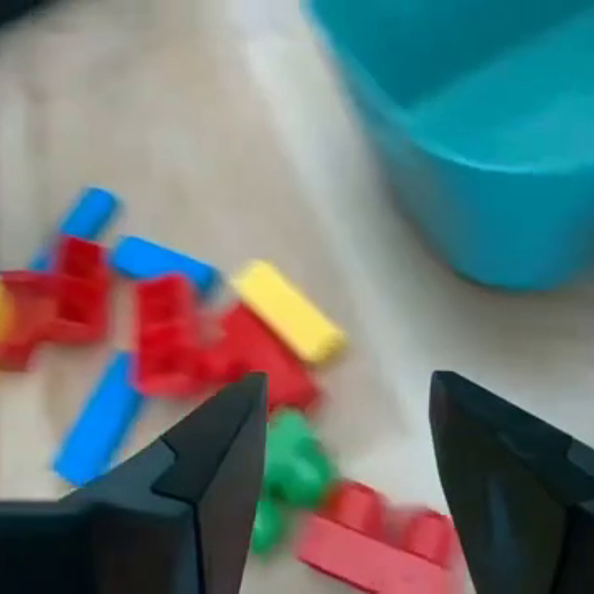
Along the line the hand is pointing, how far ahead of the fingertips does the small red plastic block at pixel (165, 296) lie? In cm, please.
approximately 18.3 centimeters
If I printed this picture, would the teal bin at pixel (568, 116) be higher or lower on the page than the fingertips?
higher
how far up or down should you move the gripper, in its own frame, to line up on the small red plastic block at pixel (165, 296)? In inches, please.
down 1.9 inches
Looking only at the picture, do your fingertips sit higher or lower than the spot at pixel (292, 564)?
higher
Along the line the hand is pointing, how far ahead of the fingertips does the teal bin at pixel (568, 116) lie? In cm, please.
approximately 23.9 centimeters
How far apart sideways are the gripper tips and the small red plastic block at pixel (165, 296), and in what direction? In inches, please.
left 3.3 inches
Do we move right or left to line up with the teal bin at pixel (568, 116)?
right
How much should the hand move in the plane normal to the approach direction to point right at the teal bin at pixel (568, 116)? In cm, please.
right 15.0 centimeters, up 4.6 centimeters
